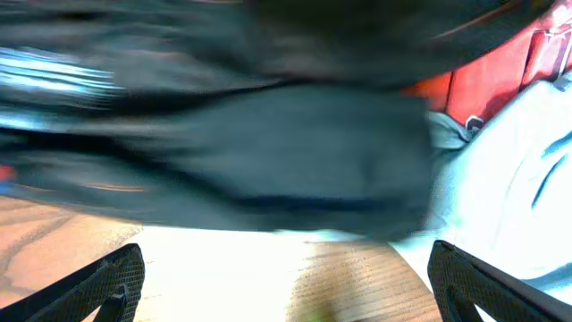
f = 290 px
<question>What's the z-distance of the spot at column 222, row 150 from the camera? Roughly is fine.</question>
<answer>Approximately 0.23 metres.</answer>
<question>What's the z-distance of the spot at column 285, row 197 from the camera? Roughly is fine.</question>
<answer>Approximately 0.24 metres.</answer>
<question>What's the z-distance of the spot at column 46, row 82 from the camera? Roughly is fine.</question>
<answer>Approximately 0.21 metres.</answer>
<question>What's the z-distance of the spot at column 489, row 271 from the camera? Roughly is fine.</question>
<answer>Approximately 0.07 metres.</answer>
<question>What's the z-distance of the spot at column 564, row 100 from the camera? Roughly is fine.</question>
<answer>Approximately 0.22 metres.</answer>
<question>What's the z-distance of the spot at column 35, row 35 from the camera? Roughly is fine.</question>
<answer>Approximately 0.20 metres.</answer>
